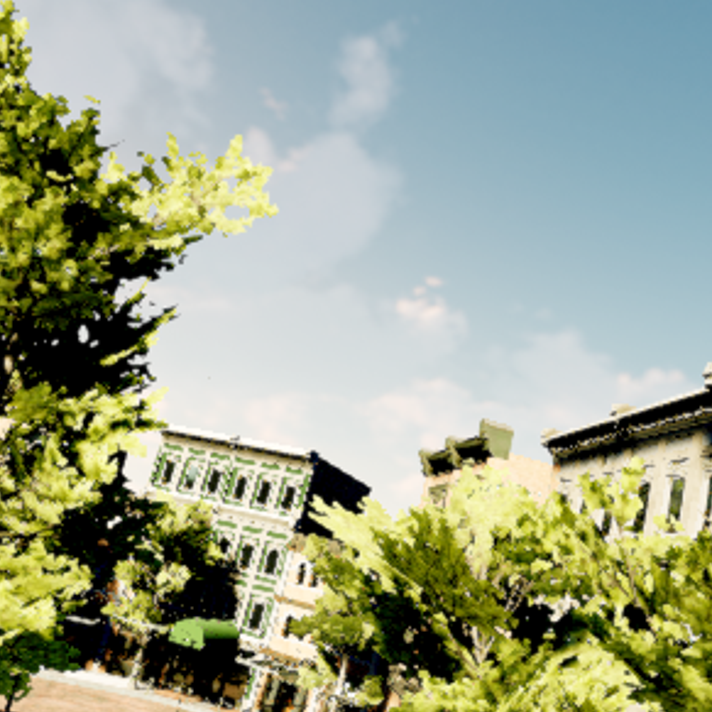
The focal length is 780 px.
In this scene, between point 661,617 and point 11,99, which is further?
point 11,99

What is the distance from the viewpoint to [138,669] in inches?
1635

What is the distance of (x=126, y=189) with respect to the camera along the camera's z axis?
51.5ft

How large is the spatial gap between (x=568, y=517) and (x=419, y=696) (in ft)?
26.8

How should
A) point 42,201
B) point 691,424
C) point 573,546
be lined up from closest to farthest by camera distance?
point 573,546
point 42,201
point 691,424

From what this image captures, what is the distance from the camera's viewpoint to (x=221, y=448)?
4778 centimetres

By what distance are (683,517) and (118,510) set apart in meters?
12.6

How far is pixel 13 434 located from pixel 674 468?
48.8 ft

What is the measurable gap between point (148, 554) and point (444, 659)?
25.6 feet

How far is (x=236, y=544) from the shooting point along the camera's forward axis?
45366 millimetres

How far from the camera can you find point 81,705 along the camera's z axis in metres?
36.1

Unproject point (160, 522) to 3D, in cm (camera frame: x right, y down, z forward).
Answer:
(-1009, 894, 4200)

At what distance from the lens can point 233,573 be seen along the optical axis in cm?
4501

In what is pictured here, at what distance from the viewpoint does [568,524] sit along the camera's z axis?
26.8 feet

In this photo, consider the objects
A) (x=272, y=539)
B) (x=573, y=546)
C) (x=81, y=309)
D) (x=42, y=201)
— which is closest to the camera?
(x=573, y=546)

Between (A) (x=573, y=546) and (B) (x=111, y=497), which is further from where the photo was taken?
(B) (x=111, y=497)

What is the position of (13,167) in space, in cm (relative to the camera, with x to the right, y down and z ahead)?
(-611, -334, 1504)

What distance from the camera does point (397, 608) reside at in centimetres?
1619

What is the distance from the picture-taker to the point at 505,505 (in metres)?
18.8

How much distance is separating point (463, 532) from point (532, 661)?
155 inches

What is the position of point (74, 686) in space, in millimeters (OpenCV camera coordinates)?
(-13835, 16654, 39807)

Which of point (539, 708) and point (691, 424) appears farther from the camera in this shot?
point (691, 424)

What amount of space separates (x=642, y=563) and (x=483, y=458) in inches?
1020
